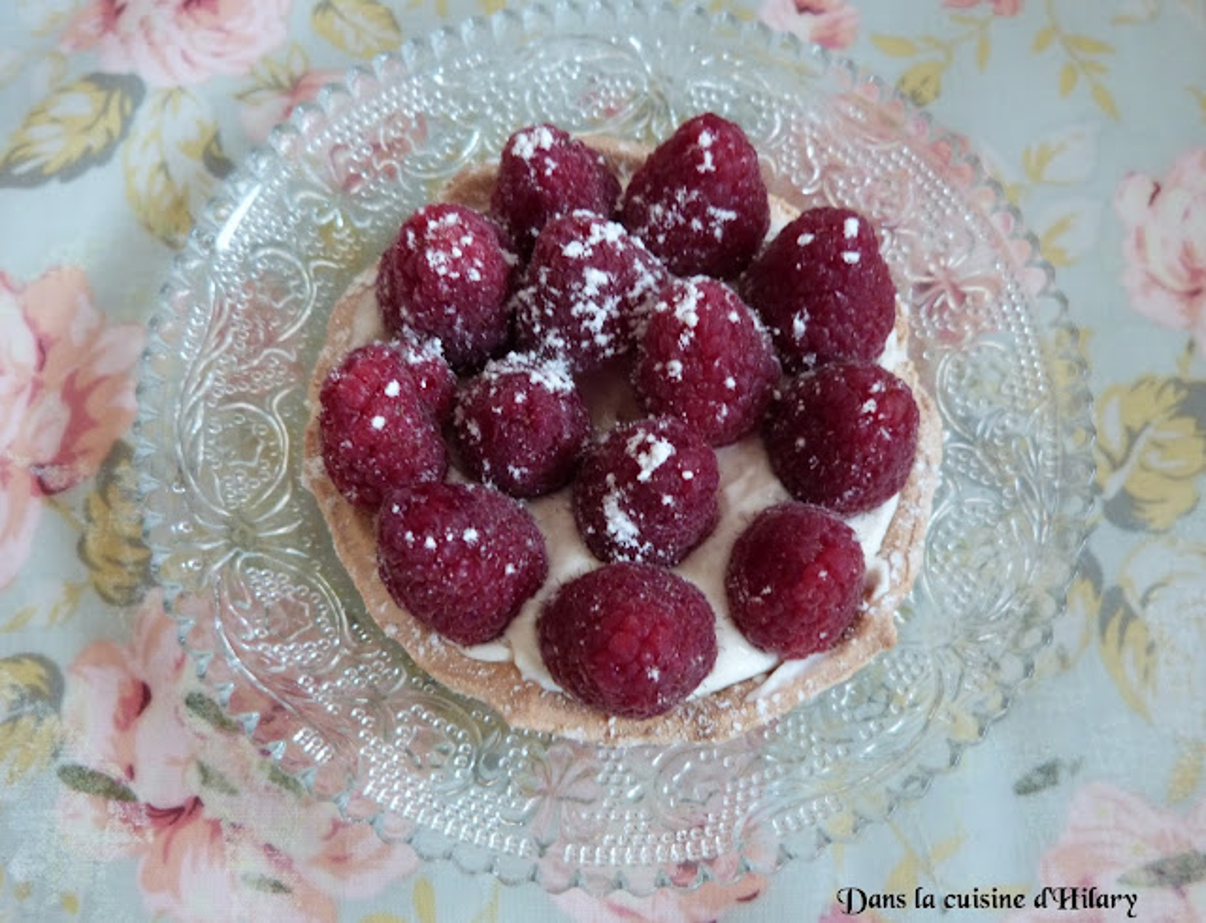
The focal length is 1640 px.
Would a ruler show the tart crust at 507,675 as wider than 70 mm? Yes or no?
yes
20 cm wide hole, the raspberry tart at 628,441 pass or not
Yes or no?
yes
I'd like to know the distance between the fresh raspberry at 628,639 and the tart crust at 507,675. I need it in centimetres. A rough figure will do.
3 cm
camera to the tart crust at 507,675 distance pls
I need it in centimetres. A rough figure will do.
24 cm
